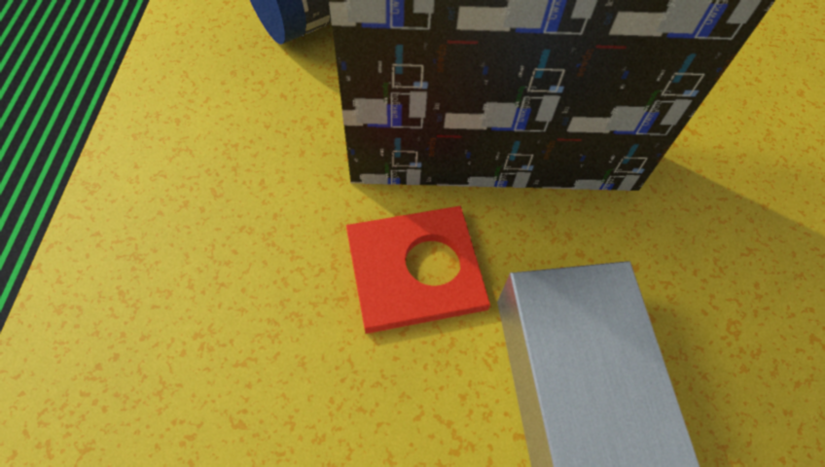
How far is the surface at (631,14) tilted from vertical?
0°
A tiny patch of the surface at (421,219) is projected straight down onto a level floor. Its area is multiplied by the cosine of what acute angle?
0°
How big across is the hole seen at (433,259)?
0.03m
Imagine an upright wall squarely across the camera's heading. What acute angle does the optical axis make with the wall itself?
28°
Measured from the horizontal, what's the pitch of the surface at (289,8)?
77°
